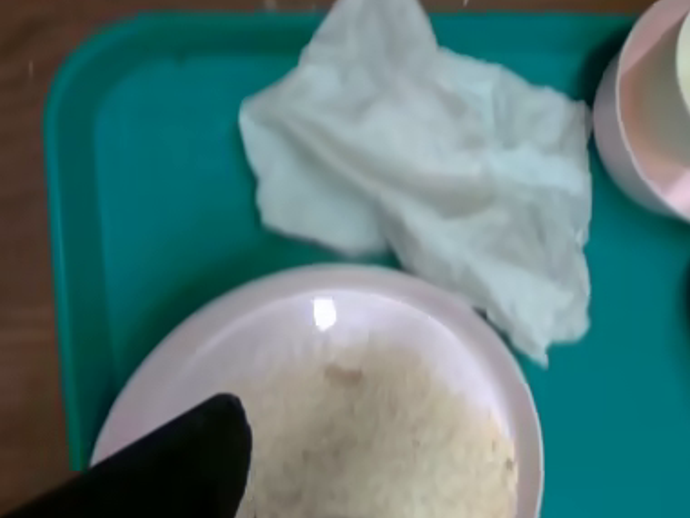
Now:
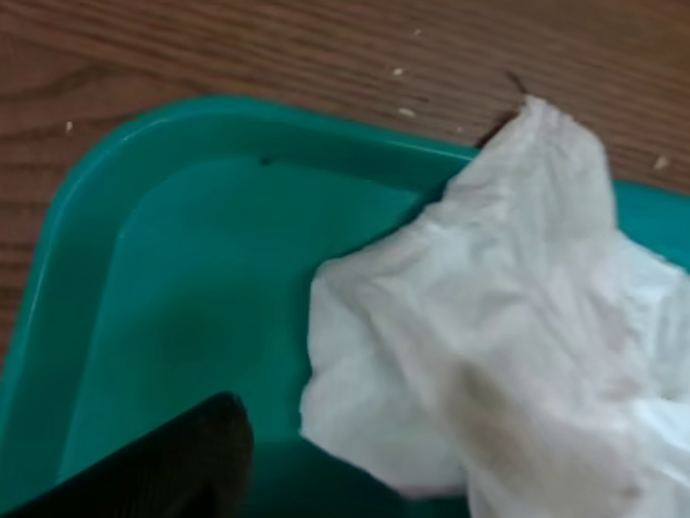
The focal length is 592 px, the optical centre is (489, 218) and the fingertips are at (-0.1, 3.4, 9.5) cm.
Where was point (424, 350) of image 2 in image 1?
[329, 140]
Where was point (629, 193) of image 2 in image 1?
[448, 21]
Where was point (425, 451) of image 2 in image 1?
[351, 216]
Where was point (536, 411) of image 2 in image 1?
[414, 167]
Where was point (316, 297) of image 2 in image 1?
[245, 128]
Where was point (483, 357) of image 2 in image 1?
[369, 139]
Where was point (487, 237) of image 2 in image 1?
[347, 64]
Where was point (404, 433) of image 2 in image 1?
[332, 203]
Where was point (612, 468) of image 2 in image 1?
[476, 191]
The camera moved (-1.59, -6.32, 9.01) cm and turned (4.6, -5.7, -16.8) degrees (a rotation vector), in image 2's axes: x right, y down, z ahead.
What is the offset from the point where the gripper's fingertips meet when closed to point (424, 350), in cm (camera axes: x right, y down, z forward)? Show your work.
Match in image 1: (329, 140)
Lens distortion: small
Corrected for the turn = (329, 140) rotated by (-4.6, 5.7, 16.8) degrees = (413, 155)
Disparity in y = 155 - 350 = -195 px
Pixels from centre = 155 - 218 = -63 px
Depth = (focal length * move down - pixels from centre * move ahead) / disparity = (592 * (-6.32) - (-63) * 9.01) / (-195) = (-3741.44 - (-567.63)) / (-195) = -3173.81 / (-195) = 16.3 cm
Right of the camera = (x - centre x) * depth / focal length = (424 - 489) * 16.3 / 592 = -1.8 cm
Down from the camera = (y - centre y) * depth / focal length = (350 - 218) * 16.3 / 592 = 3.6 cm
Offset = (right, down, depth) - fingertips = (-1.8, 3.6, 16.3) - (-0.1, 3.4, 9.5) = (-1.7, 0.2, 6.8) cm
Is that point where the fingertips would close? no
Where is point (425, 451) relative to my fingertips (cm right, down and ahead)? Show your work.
Match in image 1: (351, 216)
Lens distortion: small
Corrected for the turn = (351, 216) rotated by (-4.6, 5.7, 16.8) degrees = (411, 232)
Disparity in y = 232 - 451 = -219 px
Pixels from centre = 232 - 218 = 14 px
Depth = (focal length * move down - pixels from centre * move ahead) / disparity = (592 * (-6.32) - 14 * 9.01) / (-219) = (-3741.44 - 126.14) / (-219) = -3867.58 / (-219) = 17.7 cm
Right of the camera = (x - centre x) * depth / focal length = (425 - 489) * 17.7 / 592 = -1.9 cm
Down from the camera = (y - centre y) * depth / focal length = (451 - 218) * 17.7 / 592 = 7.0 cm
Offset = (right, down, depth) - fingertips = (-1.9, 7.0, 17.7) - (-0.1, 3.4, 9.5) = (-1.8, 3.6, 8.2) cm
Is that point where the fingertips would close? no
